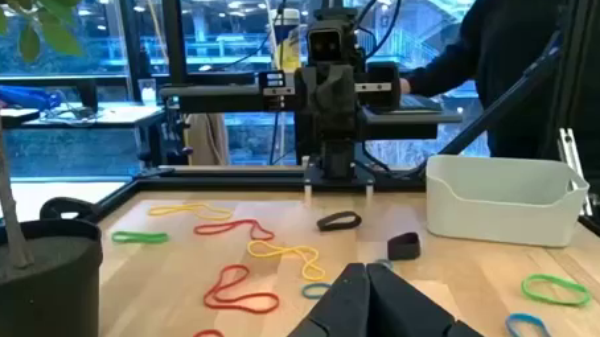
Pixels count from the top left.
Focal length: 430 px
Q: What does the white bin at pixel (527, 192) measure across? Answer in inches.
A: That'd be about 7.1 in.
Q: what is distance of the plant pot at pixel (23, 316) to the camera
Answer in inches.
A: It's about 11.8 in away.
